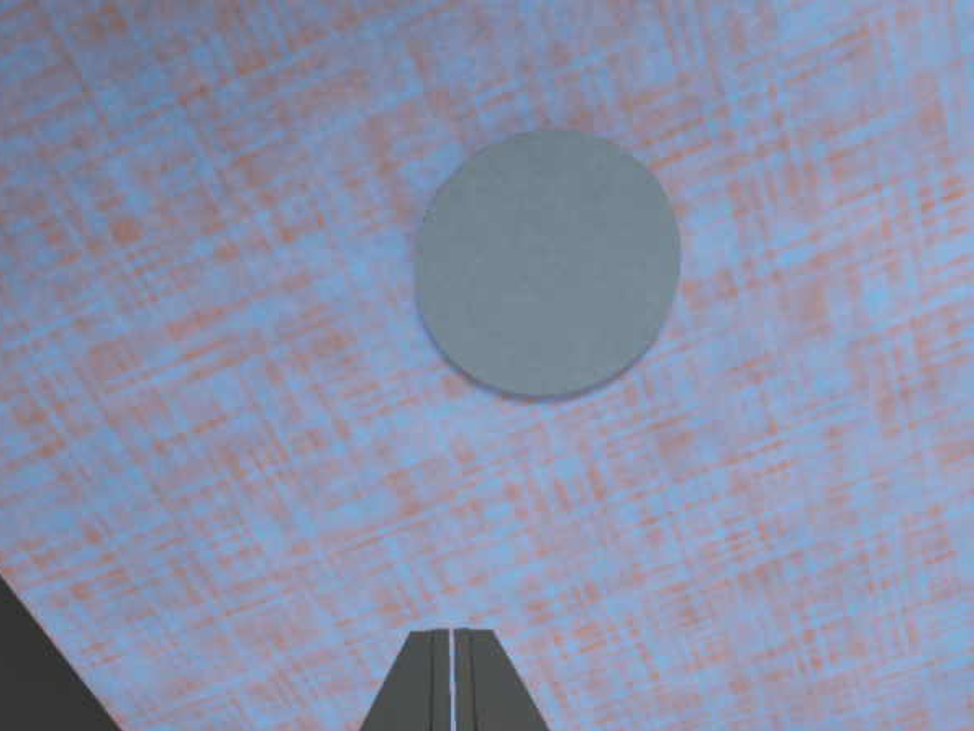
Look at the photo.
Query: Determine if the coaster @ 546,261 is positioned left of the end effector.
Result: no
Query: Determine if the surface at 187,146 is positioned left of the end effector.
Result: yes
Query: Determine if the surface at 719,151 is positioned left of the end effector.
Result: no
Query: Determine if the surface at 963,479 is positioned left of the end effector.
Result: no
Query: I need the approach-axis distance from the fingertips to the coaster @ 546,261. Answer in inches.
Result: 7.0 in
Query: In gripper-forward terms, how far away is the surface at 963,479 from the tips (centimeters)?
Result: 18.5 cm
